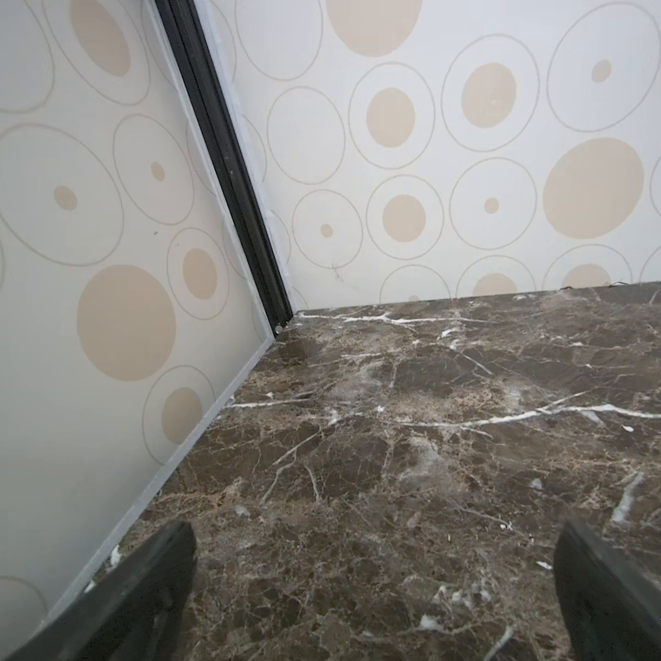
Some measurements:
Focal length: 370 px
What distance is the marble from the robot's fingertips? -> I'd put it at 17.8 cm.
